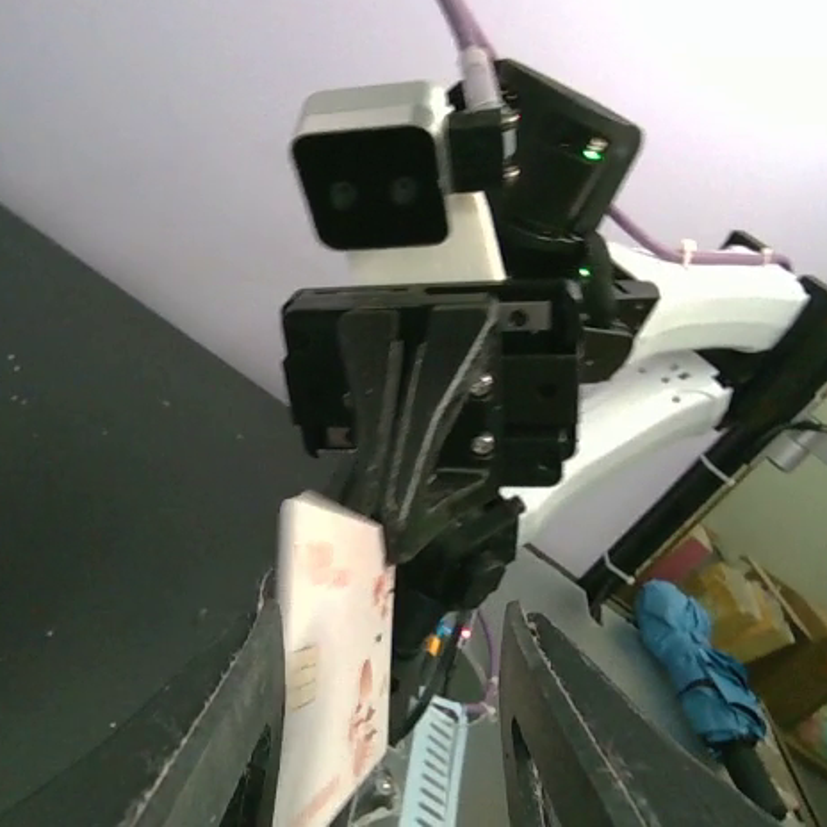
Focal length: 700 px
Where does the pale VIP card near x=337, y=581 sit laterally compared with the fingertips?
left 1.0 centimeters

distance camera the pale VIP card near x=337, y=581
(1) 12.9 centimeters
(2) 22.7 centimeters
1

